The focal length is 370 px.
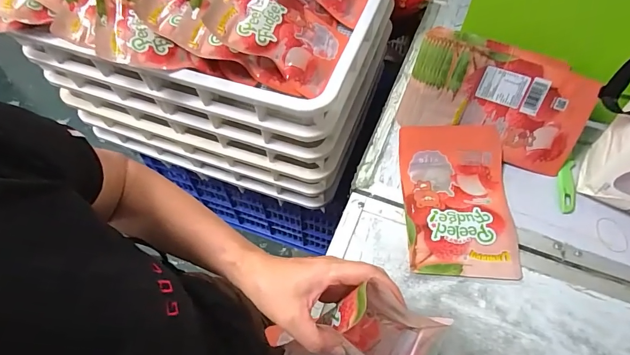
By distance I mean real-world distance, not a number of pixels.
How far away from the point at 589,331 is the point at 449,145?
0.319 meters

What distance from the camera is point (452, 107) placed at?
61.1cm

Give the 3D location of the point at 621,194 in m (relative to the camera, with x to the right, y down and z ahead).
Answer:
(0.444, 0.025, 0.542)

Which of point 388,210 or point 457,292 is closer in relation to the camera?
point 457,292

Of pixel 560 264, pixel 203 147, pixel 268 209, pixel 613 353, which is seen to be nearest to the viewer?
pixel 613 353

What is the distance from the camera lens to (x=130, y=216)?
1.357 feet

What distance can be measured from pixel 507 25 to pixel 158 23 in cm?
86.0

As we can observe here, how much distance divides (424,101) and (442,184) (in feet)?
0.467

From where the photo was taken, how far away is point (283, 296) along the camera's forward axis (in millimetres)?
342

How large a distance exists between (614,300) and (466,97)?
353mm

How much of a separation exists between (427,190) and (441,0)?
1.684ft

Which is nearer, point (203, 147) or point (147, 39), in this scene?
point (147, 39)

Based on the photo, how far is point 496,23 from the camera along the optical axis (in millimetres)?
984

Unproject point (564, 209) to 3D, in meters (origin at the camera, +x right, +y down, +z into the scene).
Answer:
(0.388, 0.049, 0.581)

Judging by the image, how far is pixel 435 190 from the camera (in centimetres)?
60.7

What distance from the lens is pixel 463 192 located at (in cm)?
60.6

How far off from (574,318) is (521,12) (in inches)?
29.86

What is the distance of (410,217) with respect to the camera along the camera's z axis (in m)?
0.579

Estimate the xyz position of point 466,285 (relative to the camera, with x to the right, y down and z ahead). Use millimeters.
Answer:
(214, 153, 529)

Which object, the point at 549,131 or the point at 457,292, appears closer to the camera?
the point at 457,292

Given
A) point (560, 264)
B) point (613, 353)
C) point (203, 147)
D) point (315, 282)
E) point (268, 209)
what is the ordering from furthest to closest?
point (268, 209) → point (203, 147) → point (560, 264) → point (613, 353) → point (315, 282)

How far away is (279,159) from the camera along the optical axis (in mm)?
705

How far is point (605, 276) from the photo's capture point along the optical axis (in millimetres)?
530
